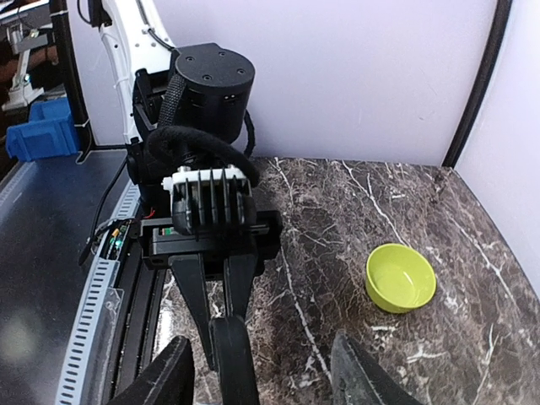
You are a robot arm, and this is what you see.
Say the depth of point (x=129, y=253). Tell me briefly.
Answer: Roughly 43.9 centimeters.
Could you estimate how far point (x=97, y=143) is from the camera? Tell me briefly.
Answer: Approximately 66.2 centimeters.
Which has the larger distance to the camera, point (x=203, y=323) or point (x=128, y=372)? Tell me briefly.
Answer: Point (x=128, y=372) is the farther one.
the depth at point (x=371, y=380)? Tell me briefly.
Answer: Depth: 6.2 centimeters.
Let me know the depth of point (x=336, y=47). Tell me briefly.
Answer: 54.7 centimeters from the camera.
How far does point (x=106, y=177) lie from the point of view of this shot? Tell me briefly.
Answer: 57.6 centimeters, roughly.
